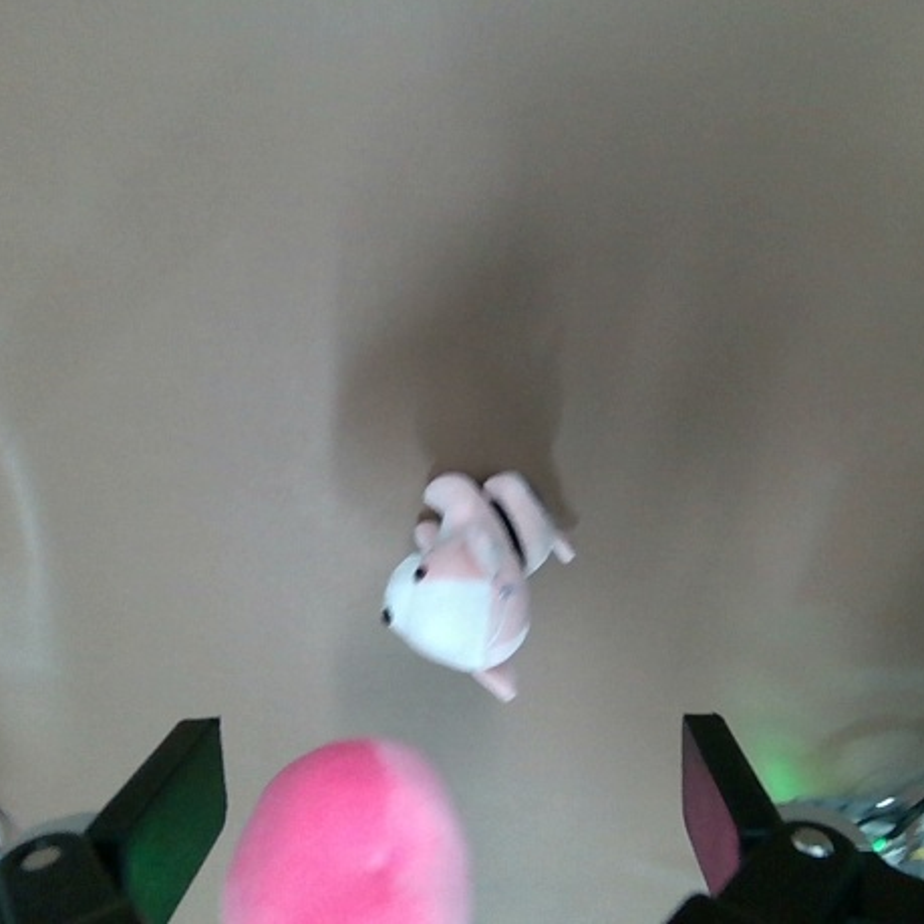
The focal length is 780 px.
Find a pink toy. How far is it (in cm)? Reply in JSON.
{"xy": [455, 600], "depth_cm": 59.0}
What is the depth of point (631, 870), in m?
1.084
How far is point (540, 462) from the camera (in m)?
0.705
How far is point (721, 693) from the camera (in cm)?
89.3
